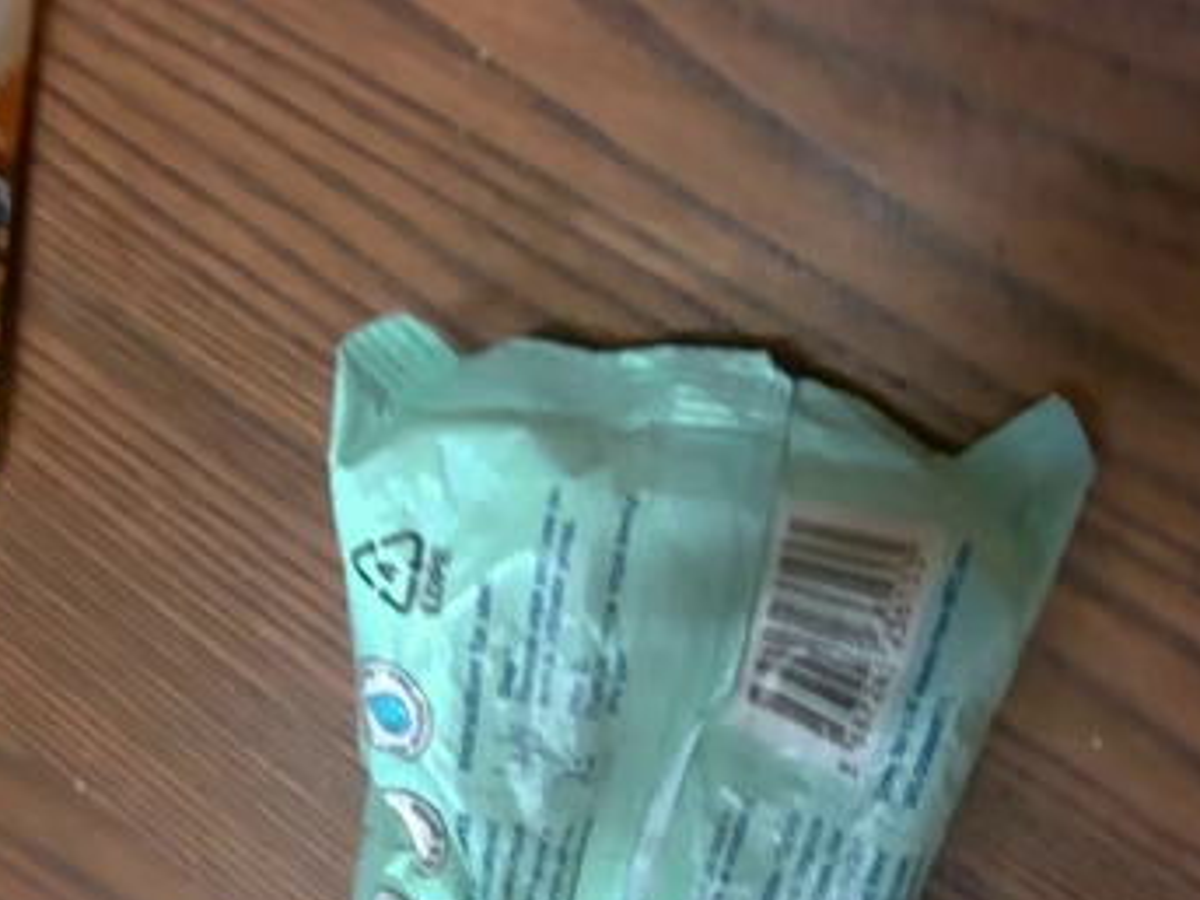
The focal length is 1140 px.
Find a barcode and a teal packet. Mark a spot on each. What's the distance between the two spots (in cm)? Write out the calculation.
Barcode: at (844, 593), depth ~ 11.7 cm
Teal packet: at (694, 590), depth ~ 12.2 cm
Offset in the image plane ~ 1.5 cm
Depth offset = 12.2 - 11.7 = 0.5 cm
Distance = sqrt(offset in the image plane**2 + depth offset**2) = sqrt(1.5**2 + 0.5**2) = 1.6 cm
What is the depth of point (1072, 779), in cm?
13.1
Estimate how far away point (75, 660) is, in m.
0.202
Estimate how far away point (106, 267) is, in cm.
17.0
